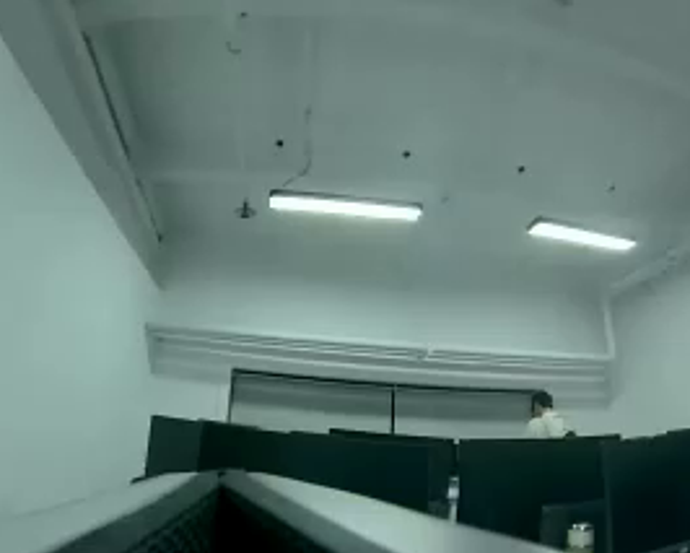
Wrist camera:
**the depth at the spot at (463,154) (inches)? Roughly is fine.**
134 inches

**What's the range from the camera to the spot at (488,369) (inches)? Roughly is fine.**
165 inches

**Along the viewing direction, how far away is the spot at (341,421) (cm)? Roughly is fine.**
415 centimeters

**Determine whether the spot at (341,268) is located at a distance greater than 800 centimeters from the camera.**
no

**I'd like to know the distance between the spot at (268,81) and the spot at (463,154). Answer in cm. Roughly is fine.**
174 centimeters

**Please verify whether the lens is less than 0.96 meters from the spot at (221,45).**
no

